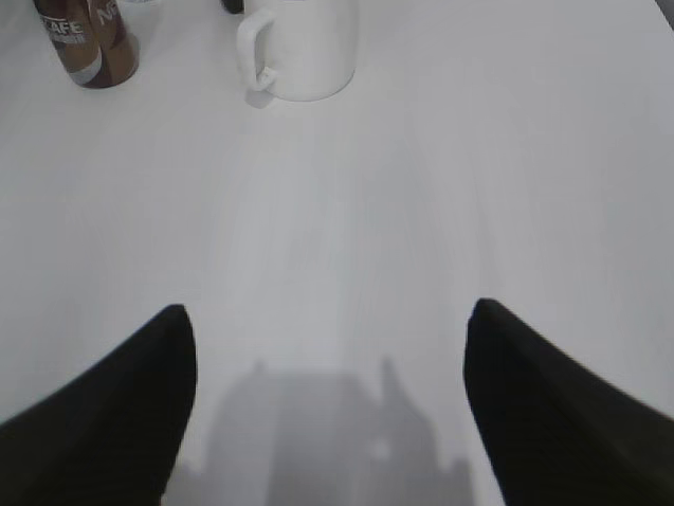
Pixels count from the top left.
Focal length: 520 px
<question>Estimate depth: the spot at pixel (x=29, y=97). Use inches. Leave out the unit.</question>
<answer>16.4</answer>
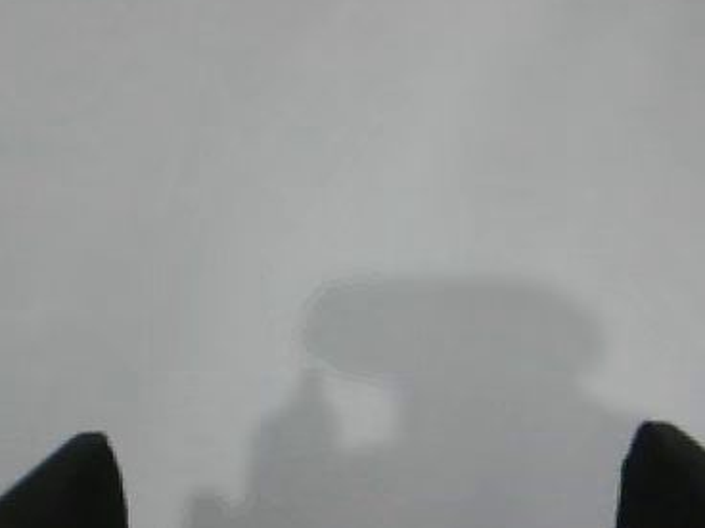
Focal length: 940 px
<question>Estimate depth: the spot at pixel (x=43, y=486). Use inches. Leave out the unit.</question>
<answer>4.0</answer>
